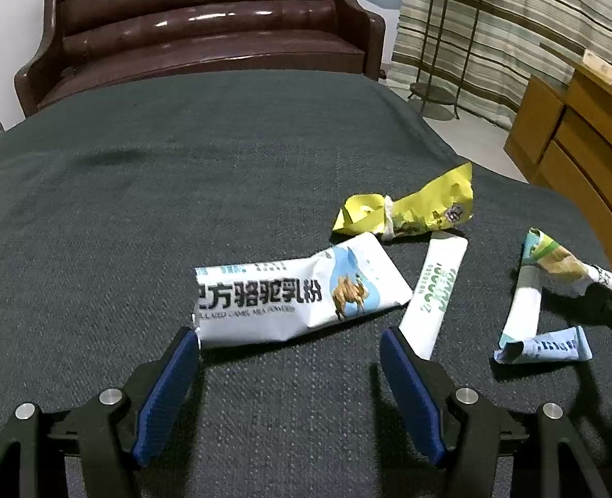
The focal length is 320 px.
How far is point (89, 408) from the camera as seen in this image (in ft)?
0.199

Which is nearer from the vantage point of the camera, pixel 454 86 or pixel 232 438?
pixel 232 438

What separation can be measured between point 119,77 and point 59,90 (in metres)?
0.337

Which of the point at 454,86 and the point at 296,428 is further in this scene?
the point at 454,86

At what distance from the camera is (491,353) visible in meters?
0.139

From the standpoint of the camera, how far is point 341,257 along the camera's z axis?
149mm

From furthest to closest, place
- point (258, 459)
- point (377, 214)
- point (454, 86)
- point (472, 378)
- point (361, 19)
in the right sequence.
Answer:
1. point (454, 86)
2. point (361, 19)
3. point (377, 214)
4. point (472, 378)
5. point (258, 459)

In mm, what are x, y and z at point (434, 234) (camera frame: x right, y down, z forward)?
(80, -9, 187)

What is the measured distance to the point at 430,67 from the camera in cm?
163.8

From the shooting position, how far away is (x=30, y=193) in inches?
7.72

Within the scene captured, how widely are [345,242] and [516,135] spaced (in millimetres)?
1714

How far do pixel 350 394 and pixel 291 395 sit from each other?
0.083ft

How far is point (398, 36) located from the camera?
5.574ft

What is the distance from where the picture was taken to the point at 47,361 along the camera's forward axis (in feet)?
0.380

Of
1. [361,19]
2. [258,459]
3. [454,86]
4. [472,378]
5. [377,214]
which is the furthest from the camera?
[454,86]

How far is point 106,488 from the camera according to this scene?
40 mm

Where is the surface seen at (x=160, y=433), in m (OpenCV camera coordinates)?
(-0.038, 0.049, 0.068)

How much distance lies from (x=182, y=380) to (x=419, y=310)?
106 mm

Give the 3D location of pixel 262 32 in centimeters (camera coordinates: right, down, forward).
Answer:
(-23.4, -124.4, 152.5)

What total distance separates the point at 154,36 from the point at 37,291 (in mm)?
1845

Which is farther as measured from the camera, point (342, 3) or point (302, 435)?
point (342, 3)

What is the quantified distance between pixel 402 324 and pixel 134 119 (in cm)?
33.9

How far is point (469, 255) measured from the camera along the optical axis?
0.591ft
